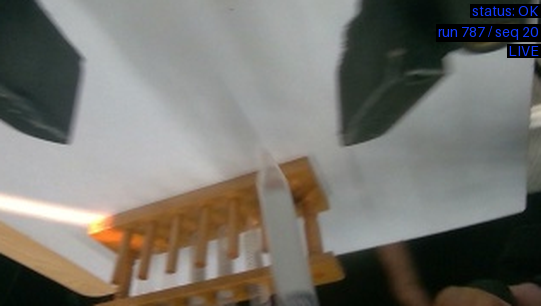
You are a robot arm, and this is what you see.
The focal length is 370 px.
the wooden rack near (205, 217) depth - 341 millimeters
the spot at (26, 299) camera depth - 1260 millimeters
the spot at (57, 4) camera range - 215 millimeters
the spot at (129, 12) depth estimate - 223 millimeters
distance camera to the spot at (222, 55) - 250 millimeters
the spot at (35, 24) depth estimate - 75 millimeters
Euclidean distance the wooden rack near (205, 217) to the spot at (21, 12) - 284 millimeters
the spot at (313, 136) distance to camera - 314 millimeters
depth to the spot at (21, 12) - 71 millimeters
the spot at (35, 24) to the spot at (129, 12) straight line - 164 millimeters
